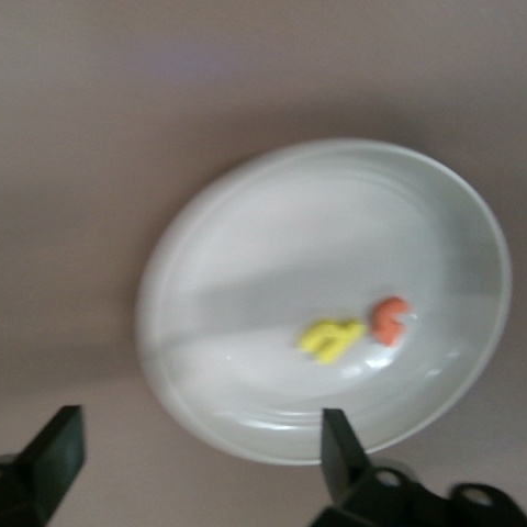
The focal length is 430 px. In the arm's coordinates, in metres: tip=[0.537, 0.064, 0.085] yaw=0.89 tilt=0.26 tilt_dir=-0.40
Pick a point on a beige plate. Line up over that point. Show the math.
Beige plate: pixel (210, 287)
Where the gripper would land: (202, 316)
Offset right in the image: about 0.005 m
Offset up in the image: about 0.018 m
Image right, in the arm's axes = (cos(yaw), sin(yaw)) = (cos(0.89), sin(0.89)) = (0.629, 0.777)
Image up, in the arm's axes = (-sin(yaw), cos(yaw)) = (-0.777, 0.629)
Move = offset right * image right + offset up * image up = 0.005 * (0.629, 0.777) + 0.018 * (-0.777, 0.629) = (-0.011, 0.015) m
Goal = tip + move = (0.537, 0.064) + (-0.011, 0.015) = (0.526, 0.079) m
Length of the move = sqrt((-0.011)^2 + 0.015^2) = 0.019 m
Lined up before the move (within 0.02 m)? 0.019 < 0.02, so yes
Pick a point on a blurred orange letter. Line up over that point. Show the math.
Blurred orange letter: pixel (389, 320)
Where the gripper would land: (202, 316)
Offset right in the image: about 0.109 m
Offset up in the image: about -0.006 m
Image right, in the arm's axes = (cos(yaw), sin(yaw)) = (cos(0.89), sin(0.89)) = (0.629, 0.777)
Image up, in the arm's axes = (-sin(yaw), cos(yaw)) = (-0.777, 0.629)
Move = offset right * image right + offset up * image up = 0.109 * (0.629, 0.777) + (-0.006) * (-0.777, 0.629) = (0.073, 0.081) m
Goal = tip + move = (0.537, 0.064) + (0.073, 0.081) = (0.610, 0.145) m
Length of the move = sqrt(0.073^2 + 0.081^2) = 0.109 m
Lined up before the move (within 0.02 m)? 0.109 >= 0.02, so no
